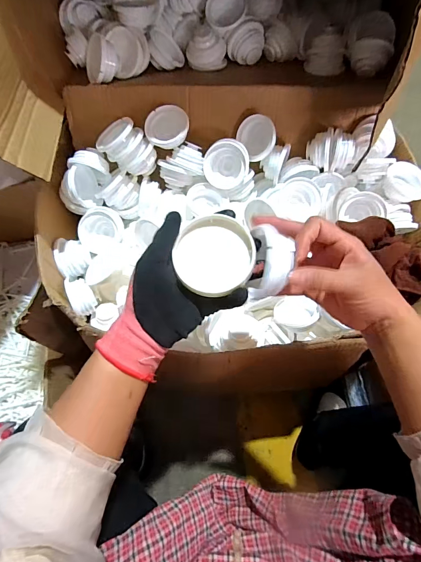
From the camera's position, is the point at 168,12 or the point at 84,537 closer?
the point at 84,537

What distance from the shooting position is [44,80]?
1.663ft

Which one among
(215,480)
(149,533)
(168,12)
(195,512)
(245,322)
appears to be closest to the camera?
(149,533)

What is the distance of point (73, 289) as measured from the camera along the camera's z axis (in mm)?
495

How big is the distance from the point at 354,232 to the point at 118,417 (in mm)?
439

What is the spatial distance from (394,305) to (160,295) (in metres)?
0.211

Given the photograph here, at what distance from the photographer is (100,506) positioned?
0.287 meters

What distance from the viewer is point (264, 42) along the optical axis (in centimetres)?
60.2

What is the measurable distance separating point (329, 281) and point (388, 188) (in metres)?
0.377

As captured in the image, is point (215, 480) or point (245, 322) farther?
point (245, 322)

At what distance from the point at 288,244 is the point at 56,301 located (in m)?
0.324

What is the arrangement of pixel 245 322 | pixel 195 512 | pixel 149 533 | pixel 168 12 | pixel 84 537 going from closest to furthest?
pixel 84 537 < pixel 149 533 < pixel 195 512 < pixel 245 322 < pixel 168 12

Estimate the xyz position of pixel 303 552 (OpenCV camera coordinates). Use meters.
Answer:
(0.111, 0.323, 0.381)

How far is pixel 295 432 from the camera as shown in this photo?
30.16 inches

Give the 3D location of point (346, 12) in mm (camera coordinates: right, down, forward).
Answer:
(258, -507, 605)

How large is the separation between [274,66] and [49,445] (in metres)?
0.697

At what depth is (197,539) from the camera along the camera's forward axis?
15.60 inches

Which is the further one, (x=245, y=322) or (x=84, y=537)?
(x=245, y=322)

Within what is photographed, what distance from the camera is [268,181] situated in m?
0.588

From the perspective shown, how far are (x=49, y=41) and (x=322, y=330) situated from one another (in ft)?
2.186

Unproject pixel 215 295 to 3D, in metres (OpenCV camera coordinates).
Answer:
(0.005, 0.014, 0.309)

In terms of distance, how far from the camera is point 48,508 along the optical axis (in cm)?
25.3

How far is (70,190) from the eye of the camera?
541mm
